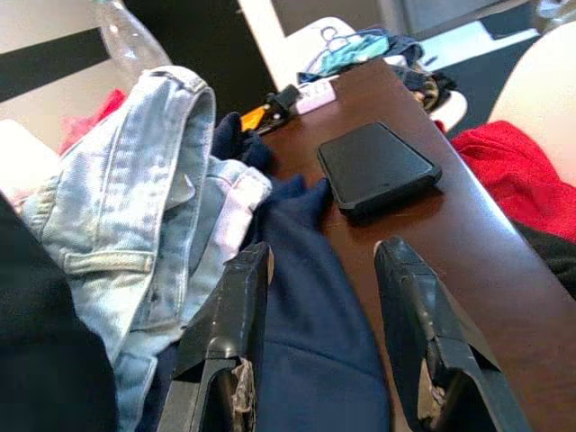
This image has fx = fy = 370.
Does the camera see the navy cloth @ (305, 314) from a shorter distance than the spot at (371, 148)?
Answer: yes
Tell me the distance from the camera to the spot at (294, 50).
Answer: The range from the camera to the spot at (294, 50) is 121.1 cm.
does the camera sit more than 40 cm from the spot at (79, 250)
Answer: no
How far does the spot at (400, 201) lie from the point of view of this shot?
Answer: Along the camera's viewing axis, the spot at (400, 201) is 25.2 cm out.
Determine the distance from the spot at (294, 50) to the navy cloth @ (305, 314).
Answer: The navy cloth @ (305, 314) lies at a distance from the spot at (294, 50) of about 118.5 cm.
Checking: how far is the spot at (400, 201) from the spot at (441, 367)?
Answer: The real-world distance between the spot at (400, 201) and the spot at (441, 367) is approximately 19.9 cm.
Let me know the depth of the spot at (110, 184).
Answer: The image puts the spot at (110, 184) at a depth of 21.7 cm.
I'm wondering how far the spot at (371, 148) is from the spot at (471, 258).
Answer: The vector from the spot at (471, 258) to the spot at (371, 148) has a length of 15.5 cm.
